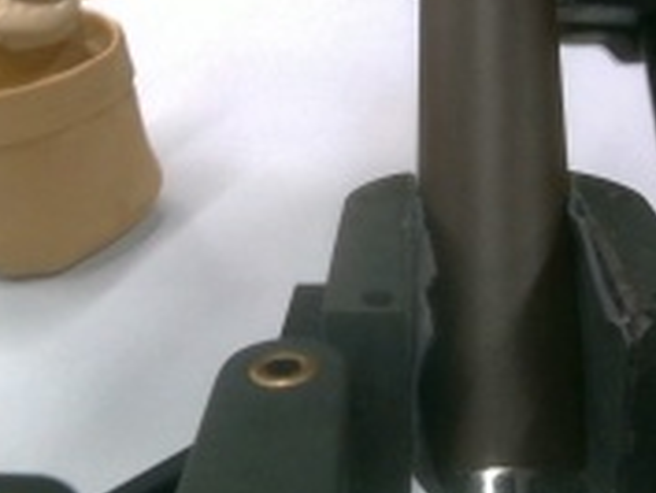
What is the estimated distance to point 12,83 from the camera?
0.31 metres

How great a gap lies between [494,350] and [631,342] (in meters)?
0.02

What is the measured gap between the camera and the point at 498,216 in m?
0.09

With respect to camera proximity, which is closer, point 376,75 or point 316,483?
point 316,483

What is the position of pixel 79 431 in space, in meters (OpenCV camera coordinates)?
(-0.073, 0.055, 0.255)

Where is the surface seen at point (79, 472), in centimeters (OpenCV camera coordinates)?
(-7.0, 6.4, 24.3)

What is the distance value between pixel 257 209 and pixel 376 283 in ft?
0.87

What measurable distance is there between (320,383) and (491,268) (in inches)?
1.19

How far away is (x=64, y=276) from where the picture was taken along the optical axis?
30.6 centimetres

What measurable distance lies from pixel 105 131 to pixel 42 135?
24 mm

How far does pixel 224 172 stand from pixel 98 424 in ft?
0.45

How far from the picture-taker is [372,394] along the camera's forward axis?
0.08 metres

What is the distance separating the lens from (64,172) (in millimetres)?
283

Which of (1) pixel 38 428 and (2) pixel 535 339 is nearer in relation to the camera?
(2) pixel 535 339

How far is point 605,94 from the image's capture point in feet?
1.44

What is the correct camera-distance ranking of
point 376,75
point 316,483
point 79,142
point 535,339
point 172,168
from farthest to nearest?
1. point 376,75
2. point 172,168
3. point 79,142
4. point 535,339
5. point 316,483

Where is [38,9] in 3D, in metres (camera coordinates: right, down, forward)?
(-0.102, -0.085, 0.294)

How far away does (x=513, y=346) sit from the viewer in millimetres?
88

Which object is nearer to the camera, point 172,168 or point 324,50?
point 172,168

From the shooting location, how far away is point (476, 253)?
9.2 cm

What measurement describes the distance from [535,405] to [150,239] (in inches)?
10.08

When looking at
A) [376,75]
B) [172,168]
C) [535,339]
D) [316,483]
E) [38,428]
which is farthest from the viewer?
[376,75]

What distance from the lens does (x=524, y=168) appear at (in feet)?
0.31
